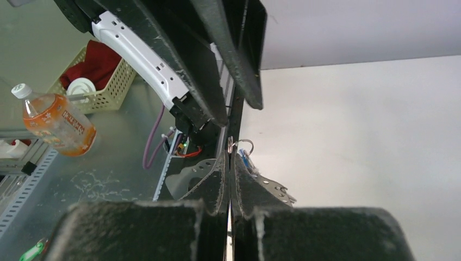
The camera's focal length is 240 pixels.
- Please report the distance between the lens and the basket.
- 65.8 cm
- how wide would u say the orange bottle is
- 10.5 cm
